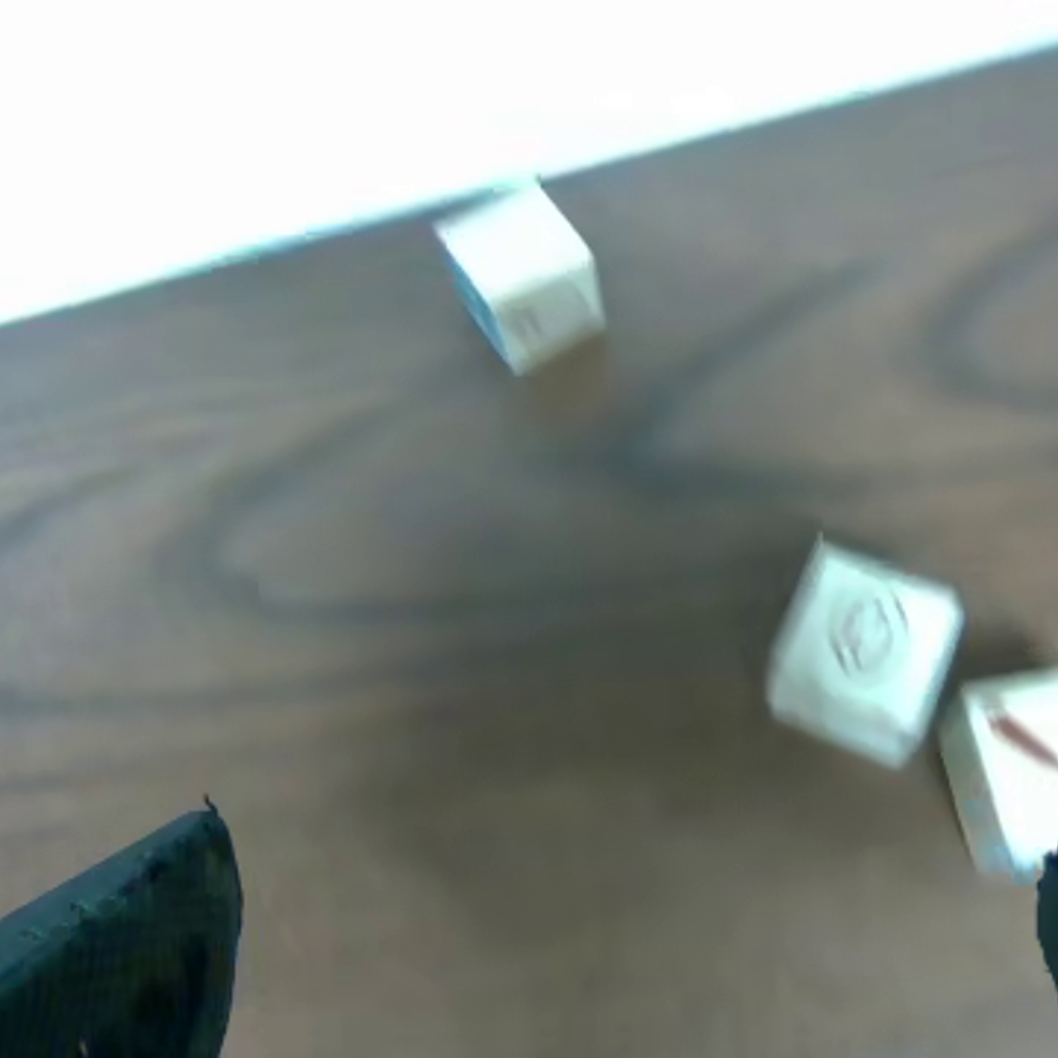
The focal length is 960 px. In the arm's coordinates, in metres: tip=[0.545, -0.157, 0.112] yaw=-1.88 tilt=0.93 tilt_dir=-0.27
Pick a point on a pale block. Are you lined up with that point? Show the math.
Pale block: at (1041, 759)
Spot straight below the gripper: (667, 948)
Offset right in the image ≈ 0.073 m
Offset up in the image ≈ 0.032 m
Image right, in the arm's axes = (cos(yaw), sin(yaw)) = (cos(-1.88), sin(-1.88)) = (-0.304, -0.953)
Image up, in the arm's axes = (-sin(yaw), cos(yaw)) = (0.953, -0.304)
Move = offset right × image right + offset up × image up = 0.073 × (-0.304, -0.953) + 0.032 × (0.953, -0.304) = (0.008, -0.079) m
New position = tip + move = (0.545, -0.157) + (0.008, -0.079) = (0.553, -0.236) m
Length of the move = √(0.008² + (-0.079)²) = 0.079 m
Lined up (within 0.02 m)? 0.079 ≥ 0.02, so no
